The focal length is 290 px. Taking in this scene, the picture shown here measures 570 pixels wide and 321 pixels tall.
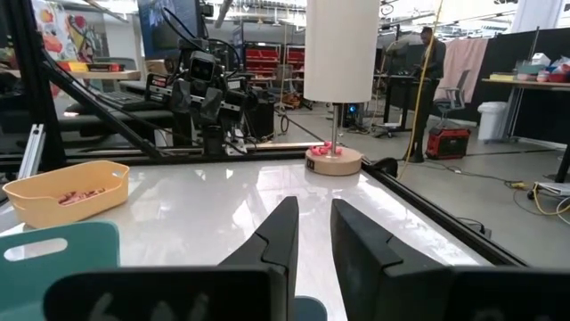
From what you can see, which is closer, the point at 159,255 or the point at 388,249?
the point at 388,249

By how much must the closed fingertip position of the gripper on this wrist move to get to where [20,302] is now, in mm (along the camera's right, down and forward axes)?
(-280, 125, 181)

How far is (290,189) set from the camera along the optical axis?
0.626 metres

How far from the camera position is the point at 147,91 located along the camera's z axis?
0.538 metres

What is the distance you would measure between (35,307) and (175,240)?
16.6 cm

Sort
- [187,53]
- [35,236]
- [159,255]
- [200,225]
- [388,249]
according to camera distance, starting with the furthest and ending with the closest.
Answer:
[187,53] → [200,225] → [159,255] → [35,236] → [388,249]

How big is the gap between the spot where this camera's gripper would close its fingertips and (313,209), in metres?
0.434

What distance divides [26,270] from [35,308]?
0.048 m

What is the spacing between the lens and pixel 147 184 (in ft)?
2.057

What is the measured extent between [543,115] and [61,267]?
5.180 meters

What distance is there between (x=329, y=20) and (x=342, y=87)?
0.136 metres

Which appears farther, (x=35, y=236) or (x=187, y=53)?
(x=187, y=53)

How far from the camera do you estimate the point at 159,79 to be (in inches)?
21.18

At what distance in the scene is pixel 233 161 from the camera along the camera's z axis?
31.13 inches

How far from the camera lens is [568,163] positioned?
267.2cm

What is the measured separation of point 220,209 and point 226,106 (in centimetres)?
21.4

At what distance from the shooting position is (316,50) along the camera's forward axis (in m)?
0.607

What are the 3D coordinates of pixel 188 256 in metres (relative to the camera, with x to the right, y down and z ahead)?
(-0.134, 0.129, 0.393)

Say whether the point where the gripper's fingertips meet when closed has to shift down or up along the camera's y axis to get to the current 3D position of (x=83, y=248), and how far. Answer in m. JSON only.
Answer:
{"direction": "down", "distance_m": 0.070}

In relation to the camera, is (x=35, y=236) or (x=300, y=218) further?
(x=300, y=218)

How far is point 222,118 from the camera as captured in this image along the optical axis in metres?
0.612

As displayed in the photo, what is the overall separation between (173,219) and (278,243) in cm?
46.5

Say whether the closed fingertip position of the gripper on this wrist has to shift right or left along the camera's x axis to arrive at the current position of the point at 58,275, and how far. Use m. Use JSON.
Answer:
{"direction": "left", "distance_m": 0.245}

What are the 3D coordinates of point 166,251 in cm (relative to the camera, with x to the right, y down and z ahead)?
(-16.7, 12.6, 40.1)

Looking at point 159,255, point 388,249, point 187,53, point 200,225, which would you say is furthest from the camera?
point 187,53

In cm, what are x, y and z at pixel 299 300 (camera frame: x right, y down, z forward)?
(1.1, 11.8, 24.2)

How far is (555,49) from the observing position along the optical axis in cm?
359.0
